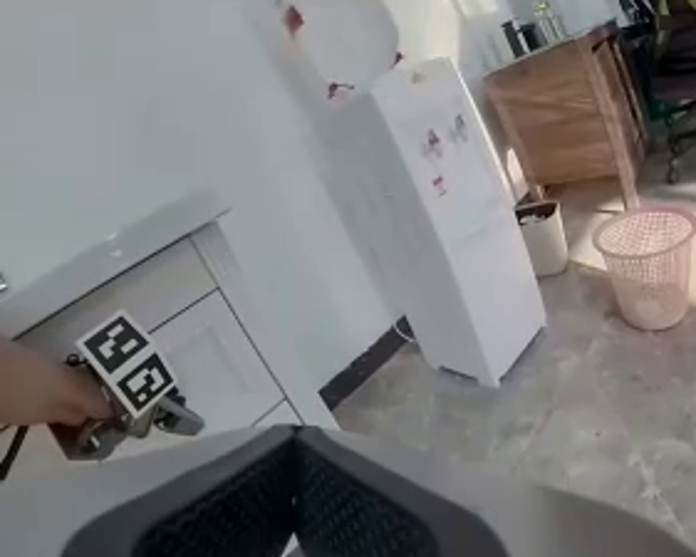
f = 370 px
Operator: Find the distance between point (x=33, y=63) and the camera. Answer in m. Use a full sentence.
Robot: The camera sees point (x=33, y=63) at a depth of 0.683 m.
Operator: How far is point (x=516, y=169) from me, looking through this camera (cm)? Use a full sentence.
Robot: The range from the camera to point (x=516, y=169) is 181.8 cm.
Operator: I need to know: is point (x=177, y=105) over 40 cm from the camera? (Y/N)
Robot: Y.
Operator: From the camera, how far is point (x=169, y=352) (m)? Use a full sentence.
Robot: Looking through the camera, point (x=169, y=352) is about 0.514 m away.
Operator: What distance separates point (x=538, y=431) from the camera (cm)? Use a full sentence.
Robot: Seen from the camera, point (x=538, y=431) lies at a depth of 83.0 cm.
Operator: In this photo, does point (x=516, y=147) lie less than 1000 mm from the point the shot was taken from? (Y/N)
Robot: N.
